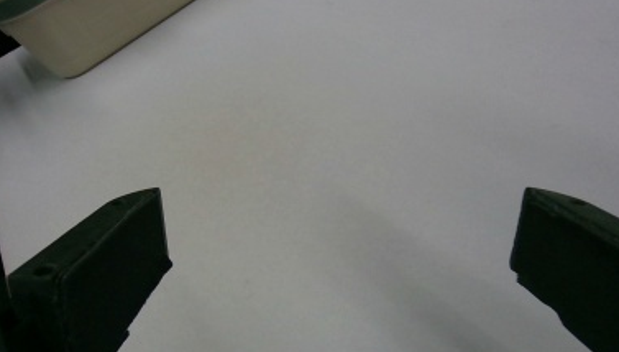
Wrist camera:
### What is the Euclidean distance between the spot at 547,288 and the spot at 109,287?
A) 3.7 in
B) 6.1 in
A

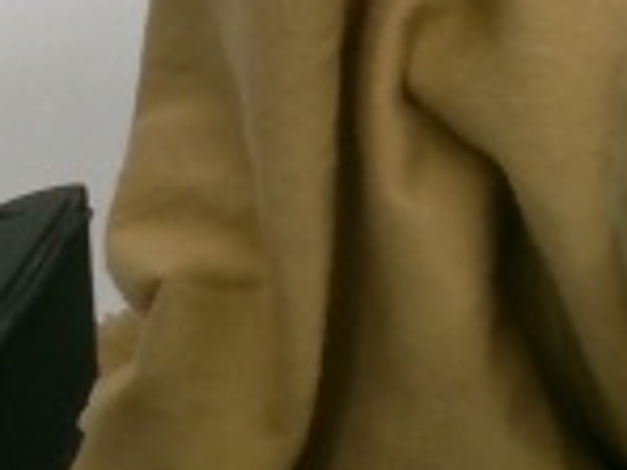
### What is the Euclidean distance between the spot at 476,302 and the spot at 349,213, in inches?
0.6 in

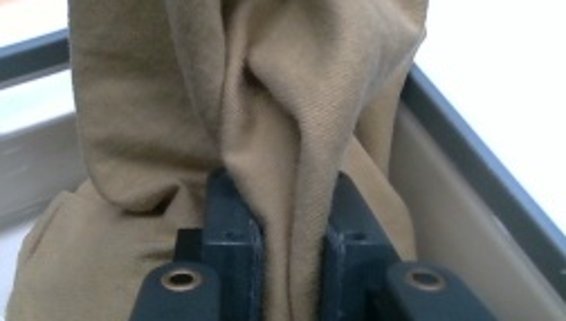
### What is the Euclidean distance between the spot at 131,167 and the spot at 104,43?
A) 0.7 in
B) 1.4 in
B

